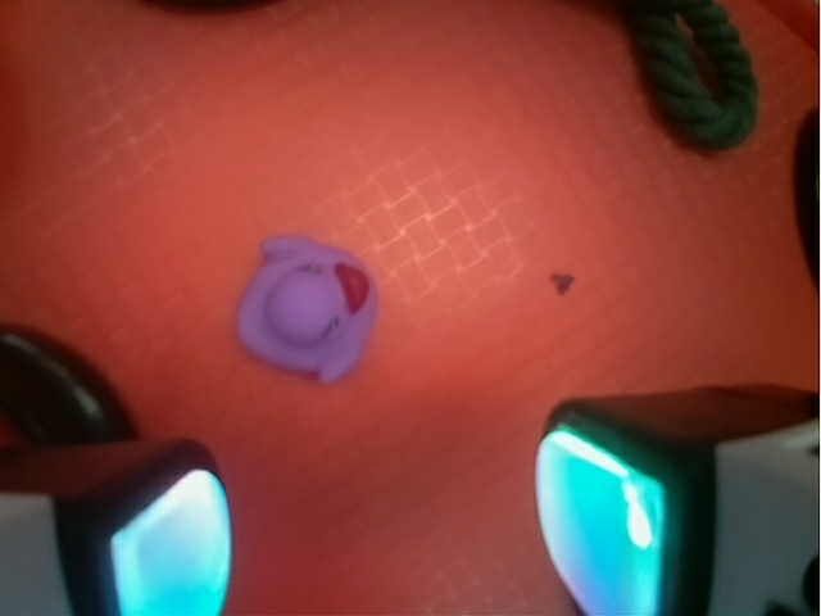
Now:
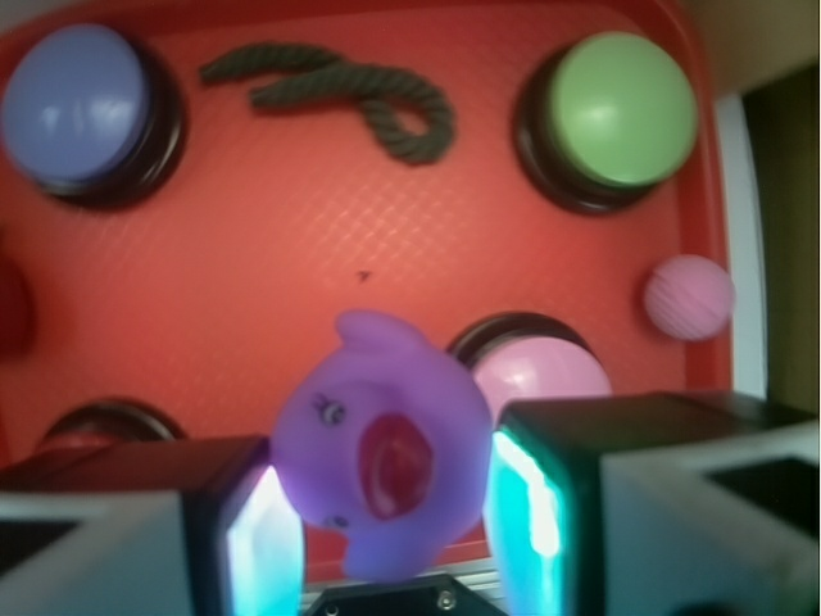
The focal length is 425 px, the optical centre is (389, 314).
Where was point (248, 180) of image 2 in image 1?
[432, 46]
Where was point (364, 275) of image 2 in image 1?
[566, 281]
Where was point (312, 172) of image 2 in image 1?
[540, 80]
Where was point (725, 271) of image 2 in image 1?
out of view
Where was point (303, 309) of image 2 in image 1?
[444, 301]
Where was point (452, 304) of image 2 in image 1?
[675, 380]
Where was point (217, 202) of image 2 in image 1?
[365, 59]
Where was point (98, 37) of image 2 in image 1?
out of view
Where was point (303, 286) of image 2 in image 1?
[458, 261]
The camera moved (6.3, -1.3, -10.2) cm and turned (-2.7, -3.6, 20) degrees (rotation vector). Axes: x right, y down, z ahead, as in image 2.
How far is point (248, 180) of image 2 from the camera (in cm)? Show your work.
Same point in image 1: (432, 46)
Lens distortion: too large to triangulate
Depth ≈ 21.3 cm
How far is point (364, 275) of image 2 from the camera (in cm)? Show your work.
Same point in image 1: (566, 281)
Lens distortion: small
Without the rotation = (566, 281) rotated by (2.7, 3.6, -20) degrees = (573, 194)
Parallax in x = 573 - 364 = 209 px
Pixels from centre = 573 - 389 = 184 px
Depth = (focal length * move right - pixels from centre * move ahead) / parallax = (425 * 6.3 - 184 * (-10.2)) / 209 = (2677.5 - (-1876.8)) / 209 = 4554.3 / 209 = 21.8 cm
